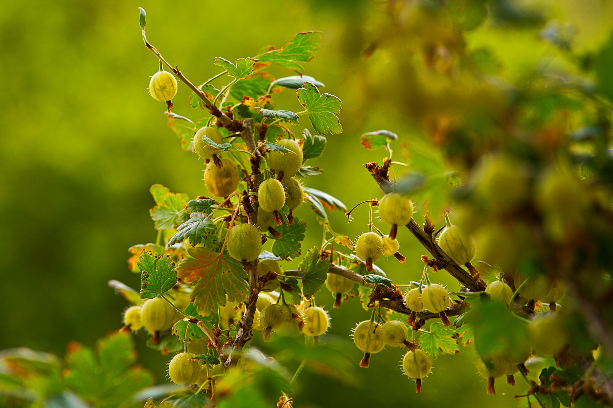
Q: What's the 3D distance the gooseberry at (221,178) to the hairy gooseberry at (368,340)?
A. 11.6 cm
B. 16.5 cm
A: A
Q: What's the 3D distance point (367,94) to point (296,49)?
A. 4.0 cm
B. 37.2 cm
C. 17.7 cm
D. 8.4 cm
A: C
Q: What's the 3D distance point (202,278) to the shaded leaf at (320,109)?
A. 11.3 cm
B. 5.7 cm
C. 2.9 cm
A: A
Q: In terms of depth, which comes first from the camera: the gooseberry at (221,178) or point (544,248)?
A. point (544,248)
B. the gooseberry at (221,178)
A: A
